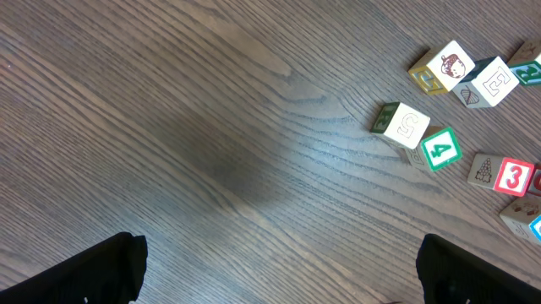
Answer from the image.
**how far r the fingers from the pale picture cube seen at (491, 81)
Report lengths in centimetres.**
24.3 centimeters

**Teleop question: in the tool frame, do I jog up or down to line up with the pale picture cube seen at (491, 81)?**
up

